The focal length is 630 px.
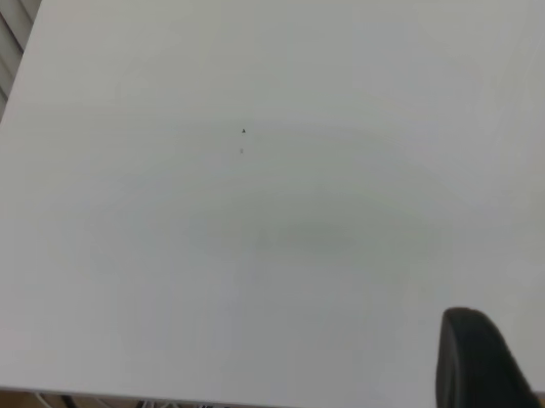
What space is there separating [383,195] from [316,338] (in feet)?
0.434

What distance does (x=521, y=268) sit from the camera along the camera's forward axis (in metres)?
0.476

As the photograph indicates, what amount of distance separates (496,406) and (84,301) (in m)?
0.424

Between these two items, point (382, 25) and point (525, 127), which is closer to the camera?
point (525, 127)

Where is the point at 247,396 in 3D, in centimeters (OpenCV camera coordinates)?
(-1.7, 13.5, 44.0)

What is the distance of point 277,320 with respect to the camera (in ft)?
1.523

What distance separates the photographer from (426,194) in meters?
0.509

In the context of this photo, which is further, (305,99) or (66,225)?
(305,99)

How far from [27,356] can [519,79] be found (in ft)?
1.529

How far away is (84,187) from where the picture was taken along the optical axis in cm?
52.5

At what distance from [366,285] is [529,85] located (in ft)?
0.802

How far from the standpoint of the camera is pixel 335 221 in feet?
1.643

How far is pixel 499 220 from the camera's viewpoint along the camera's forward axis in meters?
0.496

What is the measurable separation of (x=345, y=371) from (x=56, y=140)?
311 millimetres

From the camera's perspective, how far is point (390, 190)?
20.16 inches

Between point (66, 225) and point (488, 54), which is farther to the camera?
point (488, 54)

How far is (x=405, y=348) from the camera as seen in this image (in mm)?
451

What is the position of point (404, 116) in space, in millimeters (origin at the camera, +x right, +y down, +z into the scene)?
(115, -77, 546)

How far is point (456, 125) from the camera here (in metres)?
0.540

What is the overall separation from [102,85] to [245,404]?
0.312 m

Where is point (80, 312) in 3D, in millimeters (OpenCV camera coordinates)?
(-143, 81, 474)

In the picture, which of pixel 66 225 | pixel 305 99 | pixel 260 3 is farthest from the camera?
pixel 260 3

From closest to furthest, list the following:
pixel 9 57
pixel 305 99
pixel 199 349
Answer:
pixel 199 349 < pixel 305 99 < pixel 9 57
